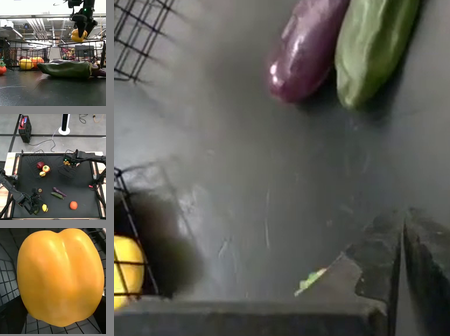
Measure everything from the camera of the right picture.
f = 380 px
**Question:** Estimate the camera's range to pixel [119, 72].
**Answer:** Looks like 0.401 m.

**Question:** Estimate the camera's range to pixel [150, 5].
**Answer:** Looks like 0.417 m.

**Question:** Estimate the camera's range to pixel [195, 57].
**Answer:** Looks like 0.364 m.

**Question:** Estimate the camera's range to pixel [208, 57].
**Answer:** Looks like 0.355 m.

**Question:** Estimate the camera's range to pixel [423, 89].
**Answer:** Looks like 0.236 m.

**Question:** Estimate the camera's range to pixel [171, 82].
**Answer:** Looks like 0.374 m.

